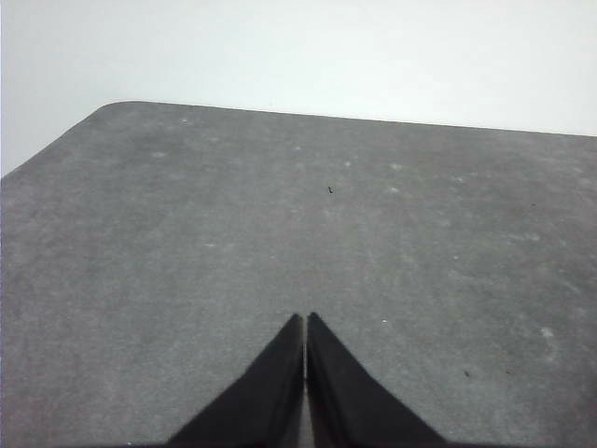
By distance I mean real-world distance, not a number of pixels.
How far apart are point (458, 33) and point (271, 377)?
697 millimetres

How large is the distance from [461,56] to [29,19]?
0.653 metres

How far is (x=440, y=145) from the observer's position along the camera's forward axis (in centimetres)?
64.2

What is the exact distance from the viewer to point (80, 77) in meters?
0.665

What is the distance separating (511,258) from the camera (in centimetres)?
39.4

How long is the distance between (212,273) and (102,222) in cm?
12.8

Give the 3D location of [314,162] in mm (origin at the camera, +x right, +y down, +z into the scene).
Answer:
(12, -79, 545)

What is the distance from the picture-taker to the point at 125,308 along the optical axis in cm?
29.7

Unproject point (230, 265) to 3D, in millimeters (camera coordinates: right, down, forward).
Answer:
(-62, 34, 349)

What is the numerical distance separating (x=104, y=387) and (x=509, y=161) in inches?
22.64

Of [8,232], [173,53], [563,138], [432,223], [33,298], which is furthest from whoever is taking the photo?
[563,138]

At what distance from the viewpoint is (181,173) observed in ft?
1.602

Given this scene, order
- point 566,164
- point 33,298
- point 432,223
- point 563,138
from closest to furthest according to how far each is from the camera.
point 33,298, point 432,223, point 566,164, point 563,138

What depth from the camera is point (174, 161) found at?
515mm

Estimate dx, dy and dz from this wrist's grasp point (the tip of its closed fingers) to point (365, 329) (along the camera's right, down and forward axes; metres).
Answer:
(0.041, 0.045, 0.175)

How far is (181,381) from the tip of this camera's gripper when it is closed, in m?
0.161

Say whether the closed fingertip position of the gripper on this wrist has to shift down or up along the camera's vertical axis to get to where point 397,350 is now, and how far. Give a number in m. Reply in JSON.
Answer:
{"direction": "down", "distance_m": 0.055}

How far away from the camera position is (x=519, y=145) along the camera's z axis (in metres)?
0.672

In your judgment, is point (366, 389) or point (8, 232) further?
point (8, 232)

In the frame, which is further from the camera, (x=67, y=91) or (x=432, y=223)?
(x=67, y=91)

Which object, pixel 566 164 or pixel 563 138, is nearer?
pixel 566 164

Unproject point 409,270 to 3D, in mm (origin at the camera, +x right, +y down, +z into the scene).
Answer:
(90, 39, 363)

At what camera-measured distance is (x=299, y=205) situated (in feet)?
1.461

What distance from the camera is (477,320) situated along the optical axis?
316 millimetres

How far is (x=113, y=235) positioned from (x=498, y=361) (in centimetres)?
31.9

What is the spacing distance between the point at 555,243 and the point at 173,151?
44.4cm

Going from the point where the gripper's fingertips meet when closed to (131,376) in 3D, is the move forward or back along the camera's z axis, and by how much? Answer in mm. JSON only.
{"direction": "forward", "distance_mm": 128}
